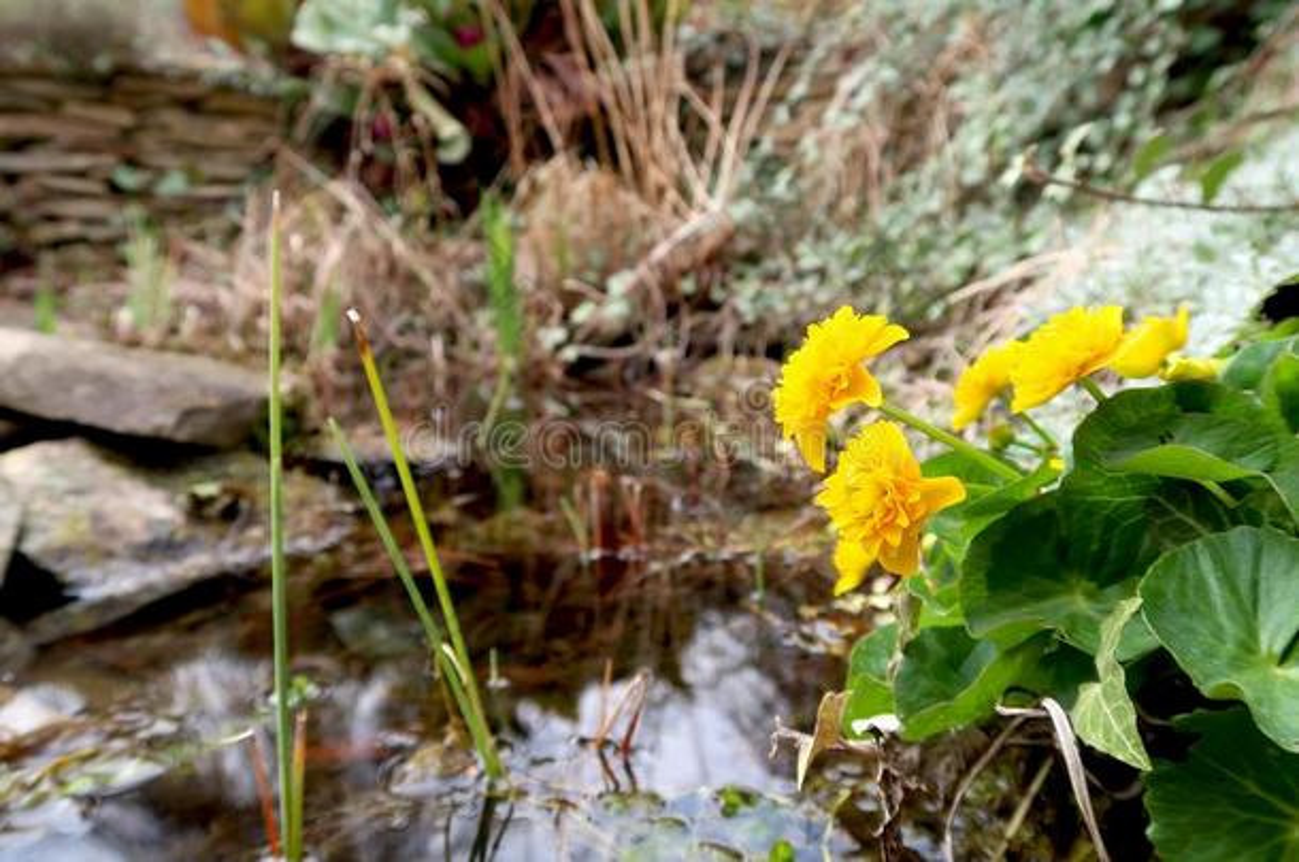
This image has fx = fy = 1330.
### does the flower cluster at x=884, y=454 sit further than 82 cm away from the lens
No.

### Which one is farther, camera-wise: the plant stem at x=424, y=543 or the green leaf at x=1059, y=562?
Between the plant stem at x=424, y=543 and the green leaf at x=1059, y=562, the greater distance from the camera belongs to the plant stem.

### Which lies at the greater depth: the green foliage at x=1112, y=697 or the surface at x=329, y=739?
Of the pair the green foliage at x=1112, y=697 and the surface at x=329, y=739, the one farther out is the surface at x=329, y=739.

